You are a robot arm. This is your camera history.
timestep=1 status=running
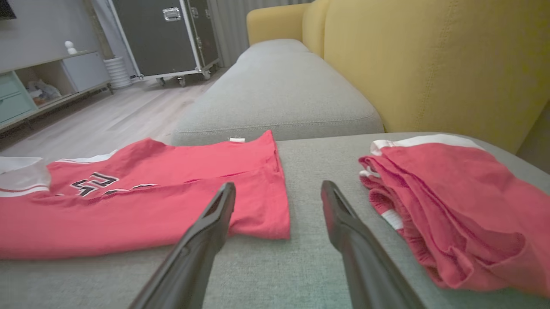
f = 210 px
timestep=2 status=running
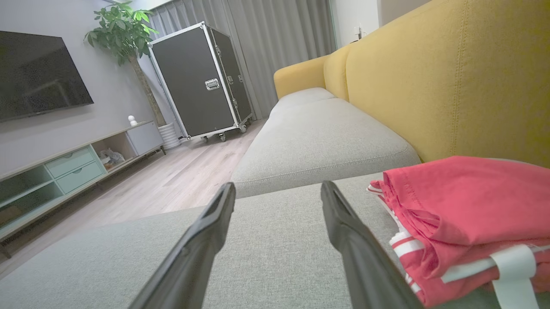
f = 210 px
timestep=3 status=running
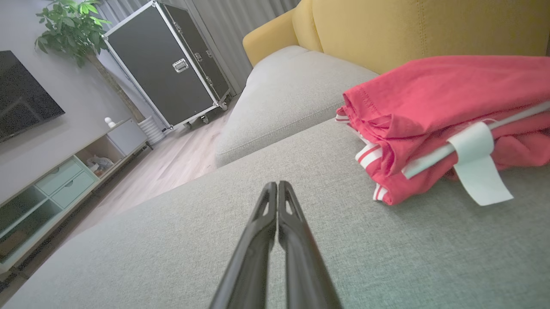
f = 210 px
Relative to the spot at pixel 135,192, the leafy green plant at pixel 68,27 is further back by 19.8 in.
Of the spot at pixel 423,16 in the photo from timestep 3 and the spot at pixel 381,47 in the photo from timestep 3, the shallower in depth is the spot at pixel 423,16 in the photo from timestep 3.
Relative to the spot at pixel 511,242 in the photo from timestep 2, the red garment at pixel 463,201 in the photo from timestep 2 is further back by 1.5 in.
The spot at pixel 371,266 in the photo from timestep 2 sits 2.5 in from the camera.
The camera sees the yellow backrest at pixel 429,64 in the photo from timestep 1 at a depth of 15.9 in.
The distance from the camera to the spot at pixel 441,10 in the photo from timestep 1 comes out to 14.1 in.
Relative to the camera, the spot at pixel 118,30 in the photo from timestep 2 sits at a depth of 99.9 in.
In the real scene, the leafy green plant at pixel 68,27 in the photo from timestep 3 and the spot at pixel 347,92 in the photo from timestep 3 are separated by 141.3 in, point to point.
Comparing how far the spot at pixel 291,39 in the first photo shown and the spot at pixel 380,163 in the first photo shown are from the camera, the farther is the spot at pixel 291,39 in the first photo shown.
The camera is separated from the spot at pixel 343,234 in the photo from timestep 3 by 7.0 in.
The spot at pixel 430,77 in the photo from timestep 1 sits 16.2 in from the camera.
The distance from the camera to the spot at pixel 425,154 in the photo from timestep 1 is 7.4 in.
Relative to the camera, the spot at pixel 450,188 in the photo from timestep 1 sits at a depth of 6.1 in.
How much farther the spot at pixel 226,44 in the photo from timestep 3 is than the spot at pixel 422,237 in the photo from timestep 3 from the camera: 119.5 in.
